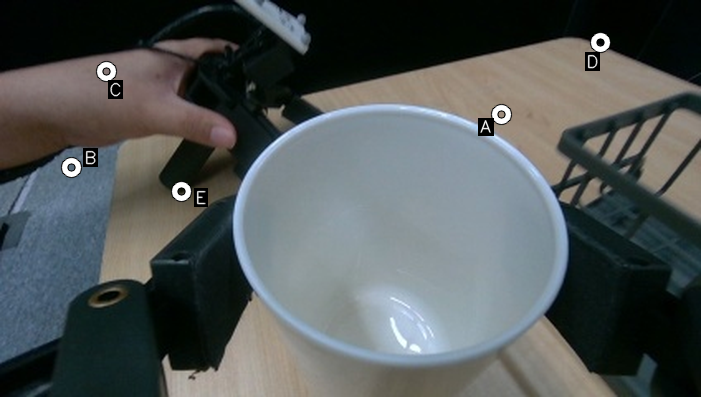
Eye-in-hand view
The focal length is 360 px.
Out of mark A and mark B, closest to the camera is mark A.
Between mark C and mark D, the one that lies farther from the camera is mark D.
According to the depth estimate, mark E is 30 centimeters from the camera.
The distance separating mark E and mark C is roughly 11 centimeters.
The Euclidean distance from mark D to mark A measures 120 centimeters.
